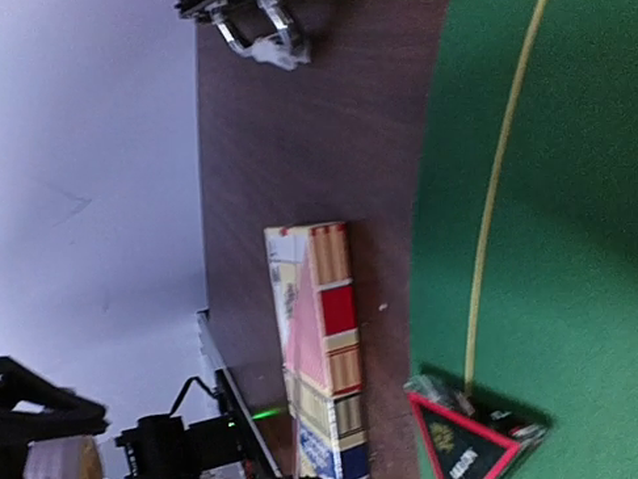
In this picture, how far from the camera is the spot at pixel (482,417) (cm)? Digits only.
=> 14.0
Which is farther from the spot the photo was taken from, the spot at pixel (260,208) or the spot at pixel (542,55)?
=> spot at pixel (260,208)
hey which is further back, the spot at pixel (553,396) or the spot at pixel (26,106)
=> spot at pixel (26,106)
Does the spot at pixel (175,452) sit beyond the 69 centimetres mark from the camera? (Y/N)
=> N
What's the camera's distance to the spot at pixel (236,352) (cm)? Digits only.
=> 49.0
